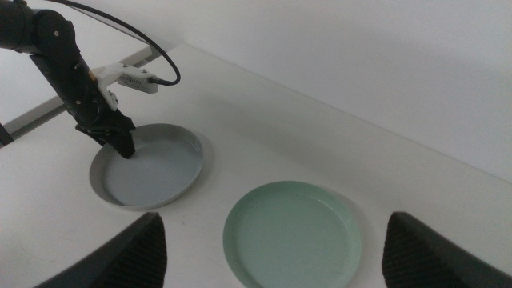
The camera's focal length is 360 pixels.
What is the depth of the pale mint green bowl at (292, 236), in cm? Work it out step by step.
True span ≈ 18.9 cm
Edges: (223, 234), (359, 234)
Span in the image = 359 - 223 = 136 px
Distance = focal length × true span / span in the image = 360 × 18.9 / 136 = 50.0 cm
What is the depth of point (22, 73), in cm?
82.6
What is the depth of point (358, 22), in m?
0.58
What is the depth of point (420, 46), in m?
0.54
